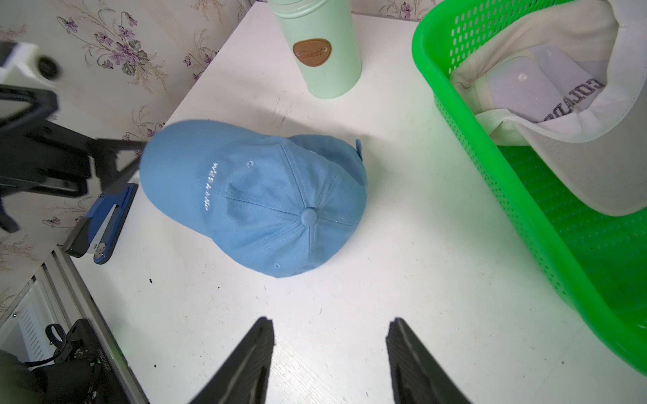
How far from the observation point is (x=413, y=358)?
0.071 meters

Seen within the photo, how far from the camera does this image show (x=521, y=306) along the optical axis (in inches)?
9.18

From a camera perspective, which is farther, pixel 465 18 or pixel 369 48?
pixel 369 48

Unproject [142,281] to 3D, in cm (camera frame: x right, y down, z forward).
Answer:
(-32.3, 13.3, 39.7)

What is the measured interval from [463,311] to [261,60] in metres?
0.557

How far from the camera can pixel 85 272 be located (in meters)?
0.448

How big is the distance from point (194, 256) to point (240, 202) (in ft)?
0.824

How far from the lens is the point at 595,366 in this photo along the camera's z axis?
0.670 ft

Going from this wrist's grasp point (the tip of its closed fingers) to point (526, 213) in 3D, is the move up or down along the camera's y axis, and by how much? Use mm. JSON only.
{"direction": "up", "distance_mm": 41}

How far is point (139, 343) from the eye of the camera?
359mm

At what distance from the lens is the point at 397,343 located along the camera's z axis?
8.8cm

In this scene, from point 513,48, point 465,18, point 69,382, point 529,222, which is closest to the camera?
point 529,222

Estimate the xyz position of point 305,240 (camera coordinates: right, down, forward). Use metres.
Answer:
(-0.018, 0.034, 0.204)

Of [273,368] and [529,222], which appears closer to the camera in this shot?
[529,222]

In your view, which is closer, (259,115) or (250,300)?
(250,300)

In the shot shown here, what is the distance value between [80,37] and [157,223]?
13.61 inches

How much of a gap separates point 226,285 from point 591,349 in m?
0.418

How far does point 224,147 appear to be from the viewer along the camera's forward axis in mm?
232

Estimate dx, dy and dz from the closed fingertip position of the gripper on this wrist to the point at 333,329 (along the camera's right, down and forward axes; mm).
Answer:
(8, 97, 185)

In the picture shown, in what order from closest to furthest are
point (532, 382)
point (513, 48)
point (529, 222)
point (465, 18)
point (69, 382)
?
point (529, 222) < point (532, 382) < point (465, 18) < point (513, 48) < point (69, 382)

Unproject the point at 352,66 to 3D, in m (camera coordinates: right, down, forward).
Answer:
(0.043, -0.204, 0.369)

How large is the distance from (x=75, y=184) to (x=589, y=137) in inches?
22.13

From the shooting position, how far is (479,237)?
26.4 cm

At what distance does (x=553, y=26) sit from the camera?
276 millimetres

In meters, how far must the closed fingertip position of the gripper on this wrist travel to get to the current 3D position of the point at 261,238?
0.126

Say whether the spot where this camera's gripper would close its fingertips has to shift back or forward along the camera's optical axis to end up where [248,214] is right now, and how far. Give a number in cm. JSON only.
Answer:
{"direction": "forward", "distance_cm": 10.2}

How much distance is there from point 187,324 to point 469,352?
0.375 metres
